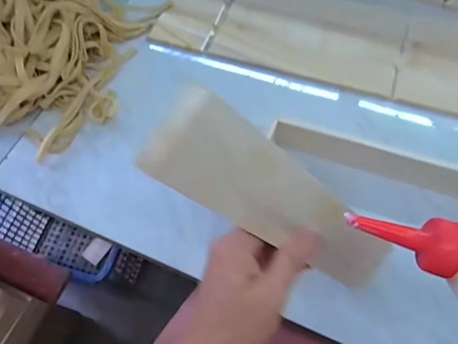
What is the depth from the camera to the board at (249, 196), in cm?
28.3
